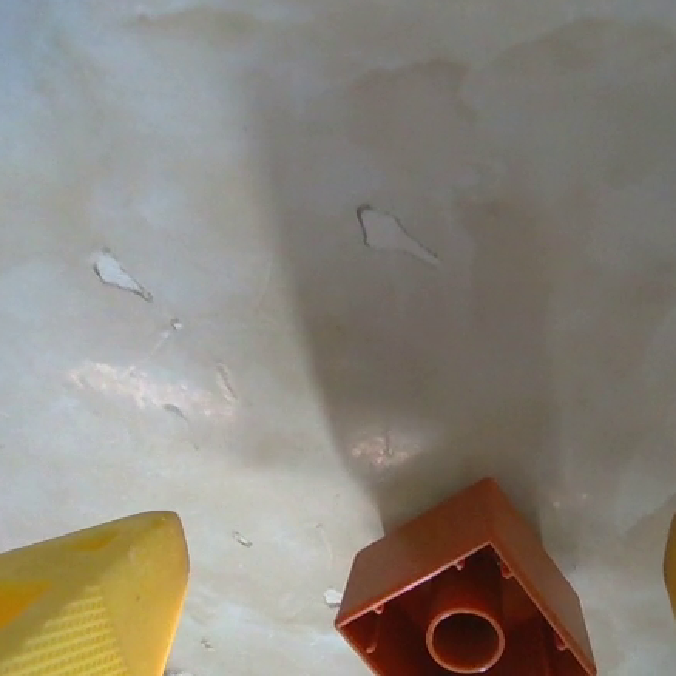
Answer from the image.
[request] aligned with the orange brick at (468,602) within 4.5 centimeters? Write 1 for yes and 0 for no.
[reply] 1
